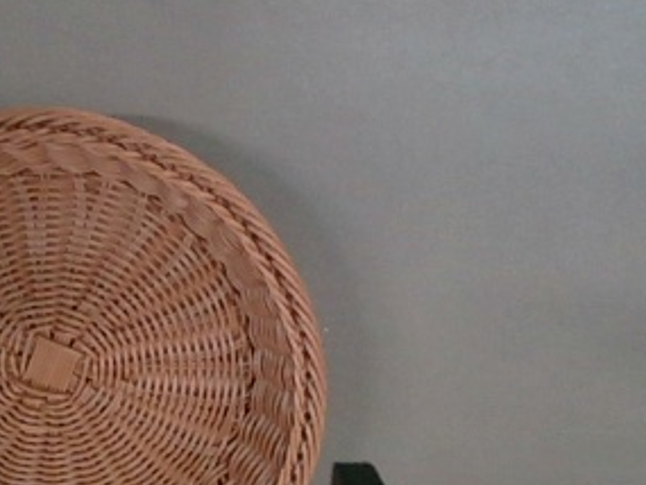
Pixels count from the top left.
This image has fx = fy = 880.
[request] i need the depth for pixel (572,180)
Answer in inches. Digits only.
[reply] 19.8
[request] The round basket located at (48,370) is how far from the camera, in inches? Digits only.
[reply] 19.0
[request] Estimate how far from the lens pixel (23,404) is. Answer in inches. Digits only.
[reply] 19.2
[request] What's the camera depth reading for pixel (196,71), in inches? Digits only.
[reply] 18.4
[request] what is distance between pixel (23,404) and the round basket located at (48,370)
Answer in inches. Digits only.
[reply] 1.0
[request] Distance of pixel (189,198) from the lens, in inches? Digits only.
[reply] 17.1
